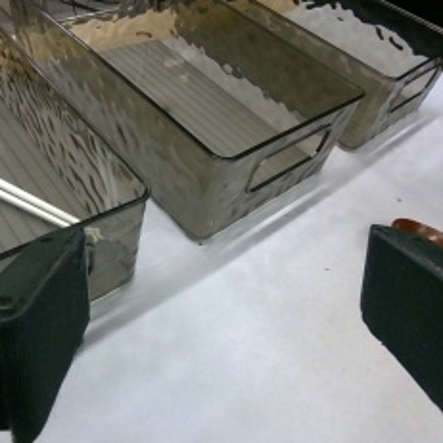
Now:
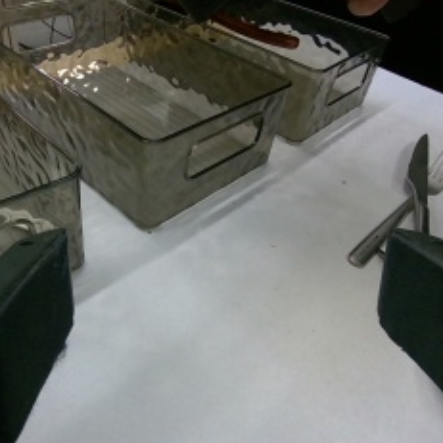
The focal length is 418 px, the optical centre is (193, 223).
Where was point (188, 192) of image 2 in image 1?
[244, 205]
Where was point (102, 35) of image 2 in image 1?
[150, 4]
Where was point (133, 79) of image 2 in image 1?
[179, 58]
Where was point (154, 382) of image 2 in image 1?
[207, 419]
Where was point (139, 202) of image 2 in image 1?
[194, 214]
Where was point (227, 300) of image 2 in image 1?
[280, 329]
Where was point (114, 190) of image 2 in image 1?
[166, 195]
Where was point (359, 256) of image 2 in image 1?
hidden
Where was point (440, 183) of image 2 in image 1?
out of view
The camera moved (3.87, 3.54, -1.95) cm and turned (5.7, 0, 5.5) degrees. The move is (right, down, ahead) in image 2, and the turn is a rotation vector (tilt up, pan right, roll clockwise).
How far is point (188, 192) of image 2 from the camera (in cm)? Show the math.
In image 1: (244, 205)
Lens distortion: small
Corrected for the turn = (244, 205) rotated by (-5.7, 0, -5.5) degrees = (244, 242)
Disparity in x = 244 - 188 = 56 px
Pixels from centre = 244 - 193 = 51 px
Depth = (focal length * move right - pixels from centre * move ahead) / disparity = (418 * 3.87 - 51 * (-1.95)) / 56 = (1617.66 - (-99.45)) / 56 = 1717.11 / 56 = 30.7 cm
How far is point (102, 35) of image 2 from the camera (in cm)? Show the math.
In image 1: (150, 4)
Lens distortion: small
Corrected for the turn = (150, 4) rotated by (-5.7, 0, -5.5) degrees = (134, 59)
Disparity in x = 134 - 102 = 32 px
Pixels from centre = 134 - 193 = -59 px
Depth = (focal length * move right - pixels from centre * move ahead) / disparity = (418 * 3.87 - (-59) * (-1.95)) / 32 = (1617.66 - 115.05) / 32 = 1502.61 / 32 = 47.0 cm
